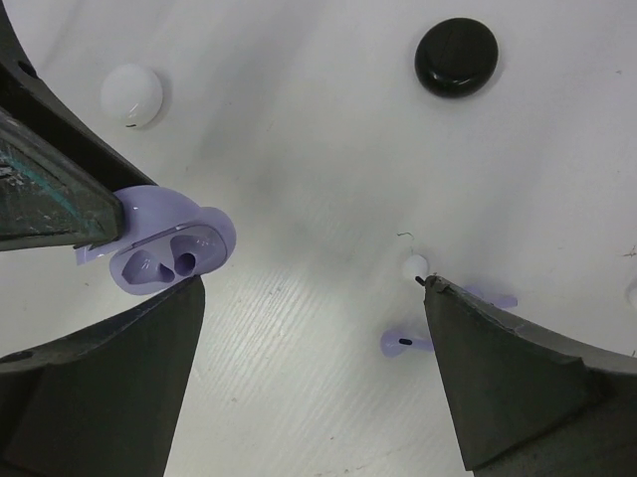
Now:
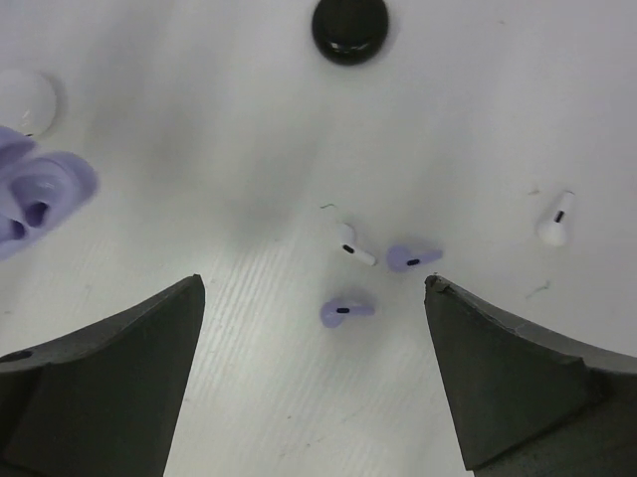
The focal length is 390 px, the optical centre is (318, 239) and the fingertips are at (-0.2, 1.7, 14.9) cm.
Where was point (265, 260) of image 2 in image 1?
[333, 278]
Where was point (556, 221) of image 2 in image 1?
out of view
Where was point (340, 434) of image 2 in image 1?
[382, 467]
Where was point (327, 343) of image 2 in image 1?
[383, 372]
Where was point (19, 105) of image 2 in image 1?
[130, 97]
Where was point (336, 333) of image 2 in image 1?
[394, 363]
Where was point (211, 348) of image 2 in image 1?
[266, 354]
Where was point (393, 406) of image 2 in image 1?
[443, 450]
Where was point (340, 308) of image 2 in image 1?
[403, 339]
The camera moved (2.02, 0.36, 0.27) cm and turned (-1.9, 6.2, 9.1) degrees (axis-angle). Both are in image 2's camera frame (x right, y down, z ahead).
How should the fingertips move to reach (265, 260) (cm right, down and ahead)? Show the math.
Match in image 1: (333, 278)
Lens distortion: small
With the camera's turn undone = (333, 278) rotated by (1.9, -6.2, -9.1) degrees = (296, 266)
Shift in x = 296 - 265 = 31 px
Pixels from centre = 296 - 318 = -22 px
Depth = (focal length · move right - pixels from centre · move ahead) / shift = (390 · 2.02 - (-22) · 0.27) / 31 = (787.8 - (-5.94)) / 31 = 793.74 / 31 = 25.6 cm
Right of the camera = (x - centre x) · depth / focal length = (265 - 318) · 25.6 / 390 = -3.5 cm
Down from the camera = (y - centre y) · depth / focal length = (260 - 239) · 25.6 / 390 = 1.4 cm
From the fingertips = (right, down, depth) - fingertips = (-3.5, 1.4, 25.6) - (-0.2, 1.7, 14.9) = (-3.3, -0.3, 10.7) cm
Is that point where the fingertips would close? no
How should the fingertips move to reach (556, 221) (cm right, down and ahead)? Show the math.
Match in image 1: out of view, so can't triangulate
Estimated depth ≈ 21.8 cm
Right of the camera ≈ 13.5 cm
Down from the camera ≈ -1.1 cm
From the fingertips = (right, down, depth) - fingertips = (13.5, -1.1, 21.8) - (-0.2, 1.7, 14.9) = (13.7, -2.8, 6.9) cm
Is that point where the fingertips would close? no
